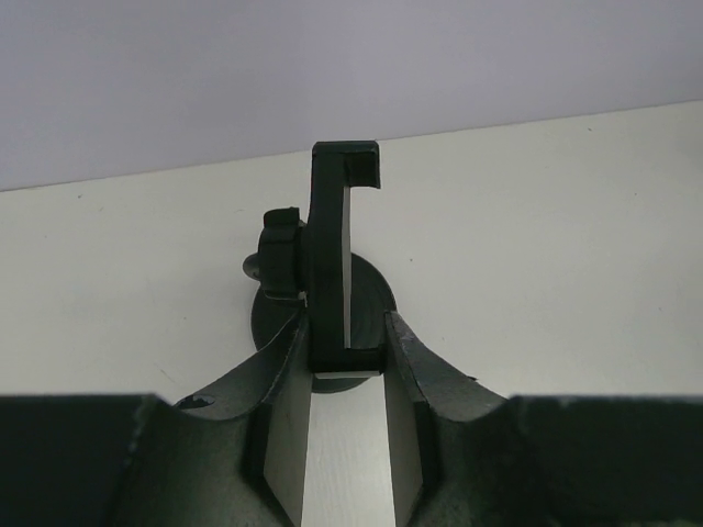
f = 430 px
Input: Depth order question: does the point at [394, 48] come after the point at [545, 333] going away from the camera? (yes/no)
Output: No
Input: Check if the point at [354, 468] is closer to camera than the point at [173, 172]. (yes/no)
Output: Yes
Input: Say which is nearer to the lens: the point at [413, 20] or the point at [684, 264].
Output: point at [413, 20]
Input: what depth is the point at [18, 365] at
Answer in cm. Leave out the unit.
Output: 33.6
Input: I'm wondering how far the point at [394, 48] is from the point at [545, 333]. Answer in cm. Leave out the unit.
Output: 23.7
